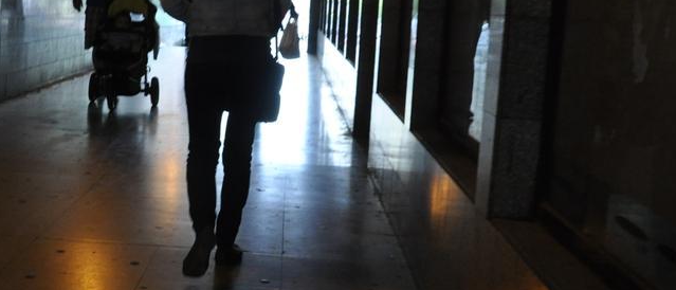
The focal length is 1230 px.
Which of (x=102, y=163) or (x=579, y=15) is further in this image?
(x=102, y=163)

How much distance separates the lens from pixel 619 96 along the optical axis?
3.21 metres

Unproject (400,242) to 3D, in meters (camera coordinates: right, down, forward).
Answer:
(0.31, 0.48, 6.13)

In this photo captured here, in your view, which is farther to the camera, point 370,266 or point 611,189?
point 370,266

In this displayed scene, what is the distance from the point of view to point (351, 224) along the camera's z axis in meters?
6.64

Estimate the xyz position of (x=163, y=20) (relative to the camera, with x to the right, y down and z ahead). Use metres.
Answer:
(-4.77, -3.41, 33.46)

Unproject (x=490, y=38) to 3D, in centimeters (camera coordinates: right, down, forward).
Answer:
(51, -36, 421)

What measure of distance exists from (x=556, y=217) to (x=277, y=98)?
187 cm

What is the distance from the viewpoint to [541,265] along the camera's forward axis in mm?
3179

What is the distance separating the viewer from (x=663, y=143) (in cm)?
284

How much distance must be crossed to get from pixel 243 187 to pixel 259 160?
360 centimetres

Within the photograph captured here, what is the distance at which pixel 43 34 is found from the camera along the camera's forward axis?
1438 cm

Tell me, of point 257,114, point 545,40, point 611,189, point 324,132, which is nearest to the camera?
point 611,189

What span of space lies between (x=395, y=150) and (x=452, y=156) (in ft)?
4.68

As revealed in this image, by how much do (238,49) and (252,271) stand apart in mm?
996

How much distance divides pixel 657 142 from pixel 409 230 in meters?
2.89

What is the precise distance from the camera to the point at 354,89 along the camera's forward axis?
11384 millimetres

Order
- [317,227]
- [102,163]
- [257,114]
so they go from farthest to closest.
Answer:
[102,163], [317,227], [257,114]

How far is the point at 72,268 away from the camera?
206 inches

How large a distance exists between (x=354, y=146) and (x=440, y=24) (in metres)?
3.96

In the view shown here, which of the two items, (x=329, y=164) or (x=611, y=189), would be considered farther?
(x=329, y=164)

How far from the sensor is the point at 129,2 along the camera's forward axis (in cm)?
1145

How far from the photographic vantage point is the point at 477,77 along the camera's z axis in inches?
211
